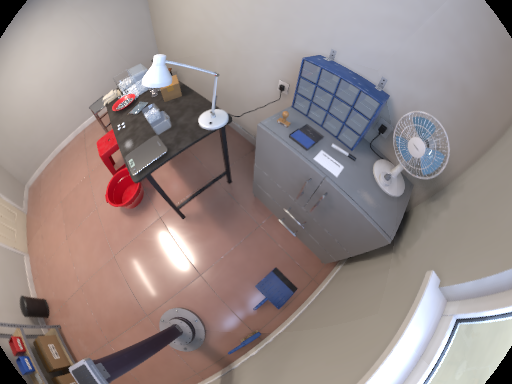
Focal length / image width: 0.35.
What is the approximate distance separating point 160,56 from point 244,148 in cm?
131.1

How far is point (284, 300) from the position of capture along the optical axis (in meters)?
1.141

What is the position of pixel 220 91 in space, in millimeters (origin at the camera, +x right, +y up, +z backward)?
(-363, 1027, -1619)

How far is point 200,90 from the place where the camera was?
1.916m

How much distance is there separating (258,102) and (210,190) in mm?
846

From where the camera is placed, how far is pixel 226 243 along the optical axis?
1330mm

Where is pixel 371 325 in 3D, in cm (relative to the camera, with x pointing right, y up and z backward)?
(40.3, -46.6, -41.2)

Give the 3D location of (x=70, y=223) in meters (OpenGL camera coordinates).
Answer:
(-2.115, -0.359, -1.243)

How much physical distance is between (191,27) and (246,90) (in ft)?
3.237

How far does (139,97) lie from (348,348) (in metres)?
1.904

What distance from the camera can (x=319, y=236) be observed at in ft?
3.330

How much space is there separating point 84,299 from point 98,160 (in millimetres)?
1639

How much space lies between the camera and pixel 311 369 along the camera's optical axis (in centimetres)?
41.6

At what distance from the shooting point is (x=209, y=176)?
1597mm

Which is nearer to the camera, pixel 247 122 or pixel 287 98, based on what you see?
pixel 287 98

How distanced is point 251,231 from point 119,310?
1373mm

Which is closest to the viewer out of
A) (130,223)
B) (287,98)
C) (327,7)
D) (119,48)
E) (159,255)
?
(327,7)

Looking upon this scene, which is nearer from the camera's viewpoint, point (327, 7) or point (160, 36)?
point (327, 7)

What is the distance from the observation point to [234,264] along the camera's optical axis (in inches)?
49.52

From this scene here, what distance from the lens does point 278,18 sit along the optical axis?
0.670 metres

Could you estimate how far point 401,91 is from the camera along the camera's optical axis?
1.679ft

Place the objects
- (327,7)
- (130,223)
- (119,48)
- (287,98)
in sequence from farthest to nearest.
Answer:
(119,48)
(130,223)
(287,98)
(327,7)
